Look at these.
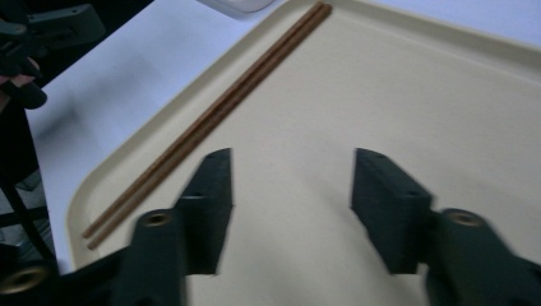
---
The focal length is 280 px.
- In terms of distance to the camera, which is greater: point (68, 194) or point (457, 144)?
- point (68, 194)
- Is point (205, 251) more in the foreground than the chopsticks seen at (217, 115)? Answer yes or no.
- yes
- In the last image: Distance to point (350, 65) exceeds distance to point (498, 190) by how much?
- 0.066 m
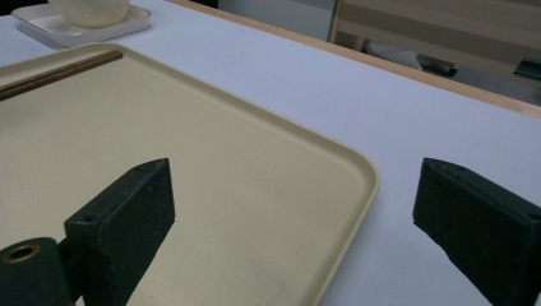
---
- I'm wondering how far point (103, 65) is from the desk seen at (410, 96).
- 0.374 m
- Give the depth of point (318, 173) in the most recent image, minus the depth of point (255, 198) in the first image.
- 0.057 m
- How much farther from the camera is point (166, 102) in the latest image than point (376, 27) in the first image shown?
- 0.088 m
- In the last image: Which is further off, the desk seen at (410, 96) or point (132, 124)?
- the desk seen at (410, 96)
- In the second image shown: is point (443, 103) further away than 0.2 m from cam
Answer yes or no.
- yes
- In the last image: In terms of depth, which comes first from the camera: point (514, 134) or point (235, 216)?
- point (235, 216)
